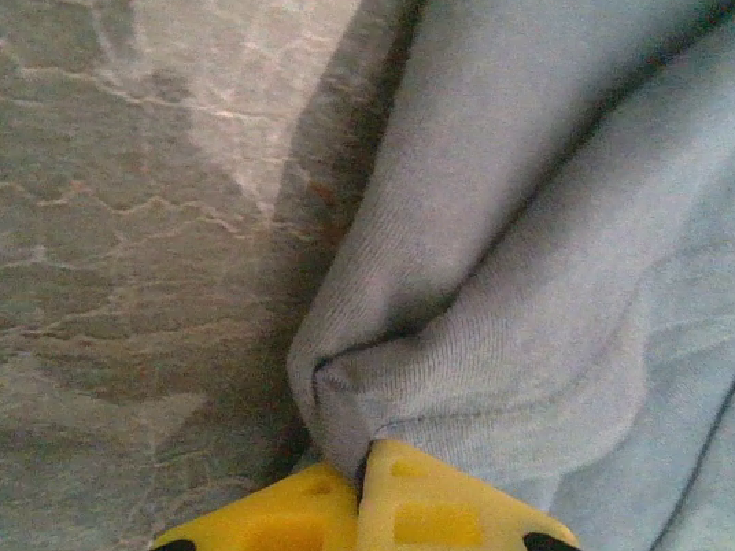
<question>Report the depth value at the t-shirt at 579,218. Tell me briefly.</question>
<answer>Around 4 in.</answer>
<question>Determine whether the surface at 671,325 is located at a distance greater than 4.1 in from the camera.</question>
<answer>Yes</answer>
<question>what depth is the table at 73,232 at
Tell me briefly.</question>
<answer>It's about 3 in away.</answer>
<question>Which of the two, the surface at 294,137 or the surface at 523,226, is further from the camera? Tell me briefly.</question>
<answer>The surface at 523,226 is further away.</answer>
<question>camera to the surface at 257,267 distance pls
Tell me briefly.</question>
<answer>The depth is 3 in.</answer>
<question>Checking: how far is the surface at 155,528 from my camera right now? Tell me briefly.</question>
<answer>Looks like 4 in.</answer>
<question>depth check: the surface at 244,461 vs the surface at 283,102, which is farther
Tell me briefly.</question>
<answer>Farther: the surface at 244,461</answer>
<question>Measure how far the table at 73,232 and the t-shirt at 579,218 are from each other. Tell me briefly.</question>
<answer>I get 3 in.</answer>
